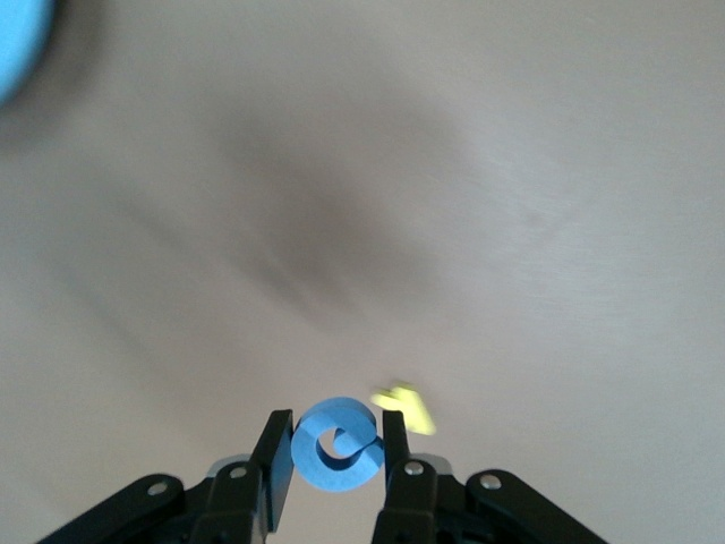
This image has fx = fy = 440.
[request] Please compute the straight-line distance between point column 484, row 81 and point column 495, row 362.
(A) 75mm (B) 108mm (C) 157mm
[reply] C
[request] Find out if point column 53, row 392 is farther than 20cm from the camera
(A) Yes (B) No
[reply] A
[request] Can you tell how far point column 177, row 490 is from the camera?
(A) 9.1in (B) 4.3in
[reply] B
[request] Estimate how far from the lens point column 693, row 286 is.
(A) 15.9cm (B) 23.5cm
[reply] B
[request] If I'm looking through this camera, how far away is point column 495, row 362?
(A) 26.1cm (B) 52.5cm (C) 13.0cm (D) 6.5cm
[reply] A
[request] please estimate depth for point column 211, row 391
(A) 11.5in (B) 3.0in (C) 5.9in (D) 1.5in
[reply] A
